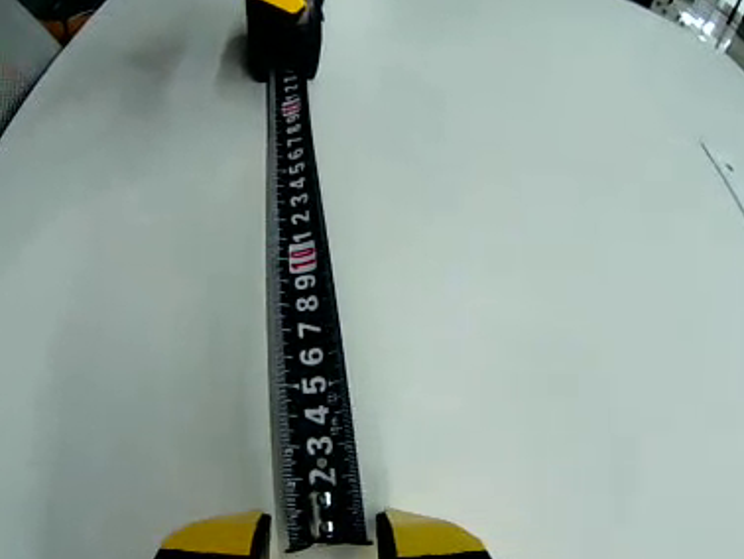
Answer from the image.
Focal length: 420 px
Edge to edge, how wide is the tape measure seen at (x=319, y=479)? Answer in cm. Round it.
2 centimeters
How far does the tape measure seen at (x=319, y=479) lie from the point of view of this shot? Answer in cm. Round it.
12 centimeters
